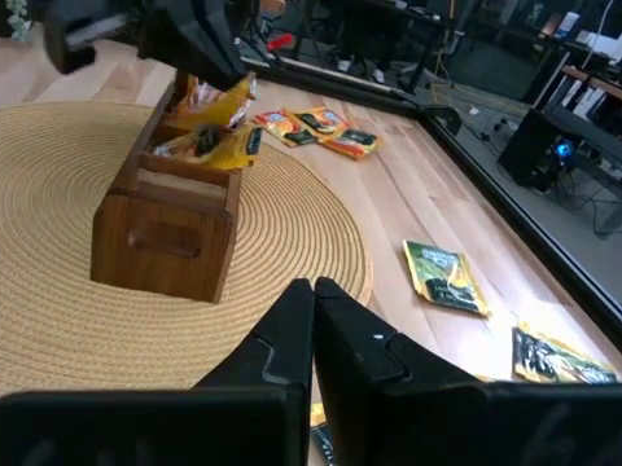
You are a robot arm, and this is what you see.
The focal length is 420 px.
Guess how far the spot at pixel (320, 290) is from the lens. About 9.9 cm
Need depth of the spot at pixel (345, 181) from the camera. About 47.2 cm
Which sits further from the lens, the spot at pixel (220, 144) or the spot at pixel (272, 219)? The spot at pixel (272, 219)
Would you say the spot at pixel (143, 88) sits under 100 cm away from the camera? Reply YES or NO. YES
